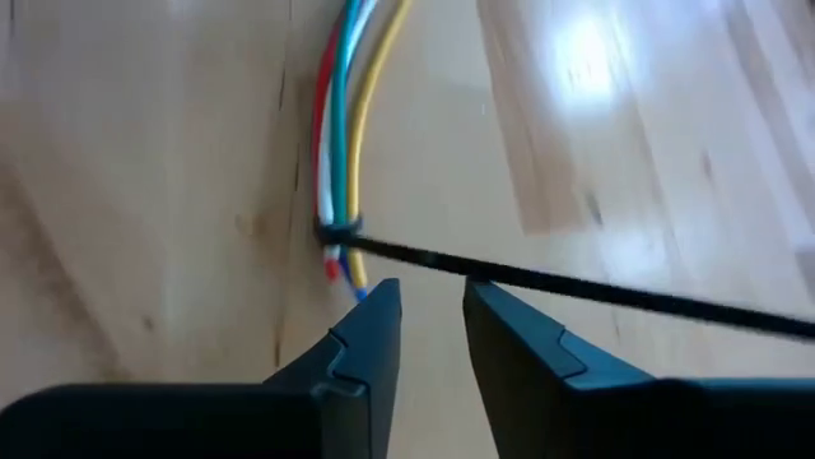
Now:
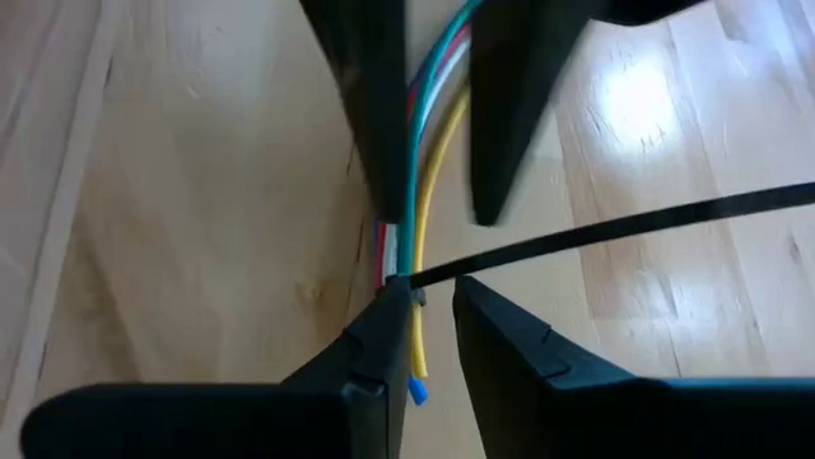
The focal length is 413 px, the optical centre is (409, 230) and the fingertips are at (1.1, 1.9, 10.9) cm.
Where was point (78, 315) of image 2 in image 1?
[11, 254]
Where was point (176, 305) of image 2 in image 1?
[114, 241]
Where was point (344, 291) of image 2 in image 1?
[285, 219]
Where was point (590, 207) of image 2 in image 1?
[522, 137]
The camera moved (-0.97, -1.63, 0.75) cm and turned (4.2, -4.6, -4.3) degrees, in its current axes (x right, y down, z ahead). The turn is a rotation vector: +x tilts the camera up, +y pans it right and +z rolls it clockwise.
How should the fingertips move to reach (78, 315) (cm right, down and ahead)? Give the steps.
In image 1: (11, 254)
Lens distortion: small
Corrected for the turn = (11, 254) rotated by (-4.2, 4.6, 4.3) degrees = (67, 255)
Shift in y = 255 - 315 = -60 px
Pixels from centre = 255 - 230 = 25 px
Depth = (focal length · move down - pixels from centre · move ahead) / shift = (413 · (-1.63) - 25 · 0.75) / (-60) = (-673.19 - 18.75) / (-60) = -691.94 / (-60) = 11.5 cm
Right of the camera = (x - centre x) · depth / focal length = (78 - 409) · 11.5 / 413 = -9.2 cm
Down from the camera = (y - centre y) · depth / focal length = (315 - 230) · 11.5 / 413 = 2.4 cm
Offset = (right, down, depth) - fingertips = (-9.2, 2.4, 11.5) - (1.1, 1.9, 10.9) = (-10.3, 0.5, 0.6) cm
Between the fingers? no
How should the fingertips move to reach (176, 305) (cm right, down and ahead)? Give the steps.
In image 1: (114, 241)
Lens distortion: small
Corrected for the turn = (114, 241) rotated by (-4.2, 4.6, 4.3) degrees = (160, 250)
Shift in y = 250 - 305 = -55 px
Pixels from centre = 250 - 230 = 20 px
Depth = (focal length · move down - pixels from centre · move ahead) / shift = (413 · (-1.63) - 20 · 0.75) / (-55) = (-673.19 - 15) / (-55) = -688.19 / (-55) = 12.5 cm
Right of the camera = (x - centre x) · depth / focal length = (176 - 409) · 12.5 / 413 = -7.1 cm
Down from the camera = (y - centre y) · depth / focal length = (305 - 230) · 12.5 / 413 = 2.3 cm
Offset = (right, down, depth) - fingertips = (-7.1, 2.3, 12.5) - (1.1, 1.9, 10.9) = (-8.2, 0.4, 1.6) cm
Between the fingers? no
